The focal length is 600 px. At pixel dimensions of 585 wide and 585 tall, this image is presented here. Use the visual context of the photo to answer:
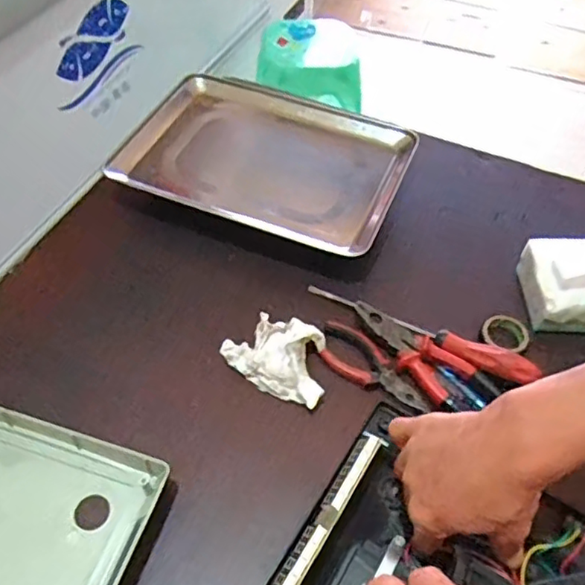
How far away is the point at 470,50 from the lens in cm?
226.3

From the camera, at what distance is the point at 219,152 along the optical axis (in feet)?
2.50

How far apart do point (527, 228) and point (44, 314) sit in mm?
594

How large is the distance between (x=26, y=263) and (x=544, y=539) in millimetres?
607

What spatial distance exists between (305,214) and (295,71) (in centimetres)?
98.7

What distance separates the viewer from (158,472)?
510 millimetres

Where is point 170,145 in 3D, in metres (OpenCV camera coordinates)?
(-0.156, -0.188, 0.763)

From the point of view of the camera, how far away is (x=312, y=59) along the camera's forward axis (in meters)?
2.29

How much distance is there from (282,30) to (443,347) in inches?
48.87

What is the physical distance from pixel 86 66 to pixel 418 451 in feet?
3.63

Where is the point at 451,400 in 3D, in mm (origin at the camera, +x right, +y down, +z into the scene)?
(155, 105, 581)

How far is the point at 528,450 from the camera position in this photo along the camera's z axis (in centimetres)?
35.9

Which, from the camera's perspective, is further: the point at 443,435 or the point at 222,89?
the point at 222,89

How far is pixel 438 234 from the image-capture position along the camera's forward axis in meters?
0.73

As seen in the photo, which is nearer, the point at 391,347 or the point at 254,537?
the point at 254,537

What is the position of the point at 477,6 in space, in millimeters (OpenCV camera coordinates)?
(763, -1180, 2459)

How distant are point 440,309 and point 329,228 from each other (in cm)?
15.9

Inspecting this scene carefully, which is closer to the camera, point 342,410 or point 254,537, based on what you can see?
point 254,537

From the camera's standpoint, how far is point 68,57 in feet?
3.87

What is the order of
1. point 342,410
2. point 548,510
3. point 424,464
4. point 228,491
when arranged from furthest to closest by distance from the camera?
point 342,410 → point 228,491 → point 548,510 → point 424,464

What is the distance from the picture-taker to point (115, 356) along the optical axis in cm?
64.8

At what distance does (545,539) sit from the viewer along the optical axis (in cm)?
47.2

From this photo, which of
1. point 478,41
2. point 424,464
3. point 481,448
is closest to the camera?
point 481,448
